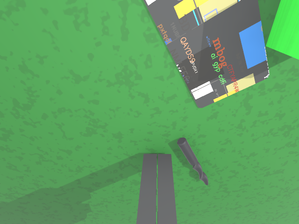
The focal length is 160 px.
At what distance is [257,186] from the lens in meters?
0.192

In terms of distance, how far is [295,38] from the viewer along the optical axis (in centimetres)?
7.5

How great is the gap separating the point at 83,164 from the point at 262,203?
0.820 ft

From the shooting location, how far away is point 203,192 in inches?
7.86

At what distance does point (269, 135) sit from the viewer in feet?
0.461

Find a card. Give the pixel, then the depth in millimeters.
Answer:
(213, 44), 96 millimeters

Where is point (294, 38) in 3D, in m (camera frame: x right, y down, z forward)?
(0.074, -0.037, 0.075)

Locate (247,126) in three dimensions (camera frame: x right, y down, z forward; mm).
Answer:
(88, 13, 135)

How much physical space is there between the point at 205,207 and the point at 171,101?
0.190 metres

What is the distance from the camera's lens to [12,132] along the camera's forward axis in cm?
14.2

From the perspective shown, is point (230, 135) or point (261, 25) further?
point (230, 135)

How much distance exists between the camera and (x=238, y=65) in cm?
10.3

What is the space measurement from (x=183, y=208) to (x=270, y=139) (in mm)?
155

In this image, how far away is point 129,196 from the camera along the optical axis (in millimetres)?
204

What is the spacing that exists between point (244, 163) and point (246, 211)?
129 millimetres

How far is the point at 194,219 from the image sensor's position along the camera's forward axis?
9.76 inches
